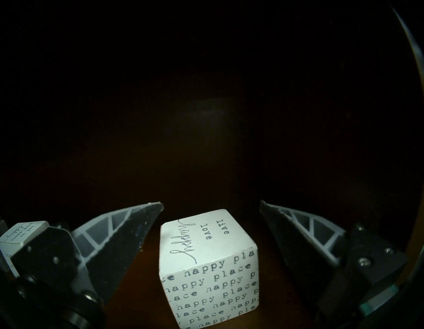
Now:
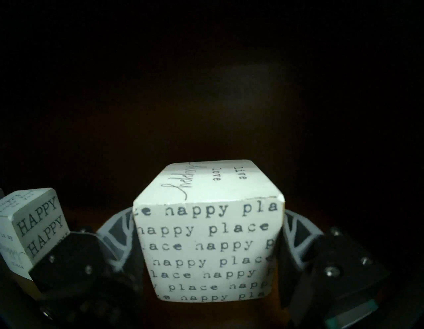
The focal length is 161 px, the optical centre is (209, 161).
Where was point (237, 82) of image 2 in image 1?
[185, 126]
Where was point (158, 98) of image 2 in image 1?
[123, 141]
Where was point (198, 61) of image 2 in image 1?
[153, 111]
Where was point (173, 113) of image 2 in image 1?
[136, 153]
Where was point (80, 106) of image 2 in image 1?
[60, 147]
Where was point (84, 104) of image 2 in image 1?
[63, 146]
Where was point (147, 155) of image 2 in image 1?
[117, 187]
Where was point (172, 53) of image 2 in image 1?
[132, 105]
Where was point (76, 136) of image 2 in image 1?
[58, 173]
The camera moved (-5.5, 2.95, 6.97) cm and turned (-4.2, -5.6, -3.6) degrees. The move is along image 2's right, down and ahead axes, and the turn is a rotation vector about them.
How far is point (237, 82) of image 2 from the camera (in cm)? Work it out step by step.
In image 1: (185, 126)
Lens distortion: small
With the camera's turn undone = (185, 126) rotated by (4.2, 5.6, 3.6) degrees = (203, 113)
Shift in x = 203 - 237 = -34 px
Pixels from centre = 203 - 209 = -6 px
Depth = (focal length * move right - pixels from centre * move ahead) / shift = (161 * (-5.5) - (-6) * 6.97) / (-34) = (-885.5 - (-41.82)) / (-34) = -843.68 / (-34) = 24.8 cm
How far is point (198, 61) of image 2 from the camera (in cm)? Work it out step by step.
In image 1: (153, 111)
Lens distortion: too large to triangulate
Estimated depth ~ 24.1 cm
